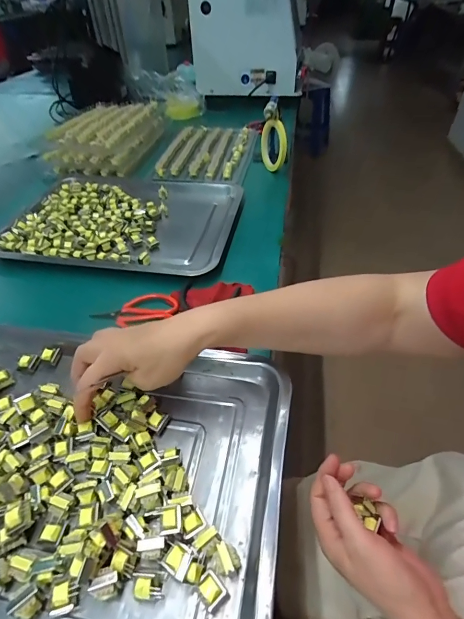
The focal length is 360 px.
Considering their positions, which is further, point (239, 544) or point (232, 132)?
point (232, 132)

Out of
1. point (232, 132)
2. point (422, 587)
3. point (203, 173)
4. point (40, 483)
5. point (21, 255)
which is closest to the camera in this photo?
point (422, 587)

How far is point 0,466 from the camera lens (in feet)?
1.026

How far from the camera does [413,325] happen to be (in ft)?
1.105

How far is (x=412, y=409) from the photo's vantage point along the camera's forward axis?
800mm

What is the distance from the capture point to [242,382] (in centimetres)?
37.9

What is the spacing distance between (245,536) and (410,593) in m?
0.130

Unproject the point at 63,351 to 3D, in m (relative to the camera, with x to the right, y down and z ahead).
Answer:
(-0.196, 0.049, 0.414)

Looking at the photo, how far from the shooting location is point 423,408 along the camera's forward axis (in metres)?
0.788

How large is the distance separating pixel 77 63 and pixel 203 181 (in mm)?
680

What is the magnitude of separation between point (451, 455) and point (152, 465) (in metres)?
0.360

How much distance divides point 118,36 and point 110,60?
104 mm

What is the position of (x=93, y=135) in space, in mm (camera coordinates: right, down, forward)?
(-292, -366, 750)

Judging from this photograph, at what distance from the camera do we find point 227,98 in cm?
107.1

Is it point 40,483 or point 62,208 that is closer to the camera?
point 40,483

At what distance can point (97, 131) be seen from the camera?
76.1 centimetres

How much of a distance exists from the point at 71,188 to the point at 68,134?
0.152 m

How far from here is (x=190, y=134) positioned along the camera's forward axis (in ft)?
2.960

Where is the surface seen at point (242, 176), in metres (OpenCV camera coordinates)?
(0.023, -0.280, 0.750)

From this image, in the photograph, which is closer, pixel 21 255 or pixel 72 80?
pixel 21 255

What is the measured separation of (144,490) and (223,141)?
2.585ft

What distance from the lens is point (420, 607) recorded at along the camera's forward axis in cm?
26.4

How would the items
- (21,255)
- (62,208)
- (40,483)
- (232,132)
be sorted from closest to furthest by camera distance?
(40,483) < (21,255) < (62,208) < (232,132)
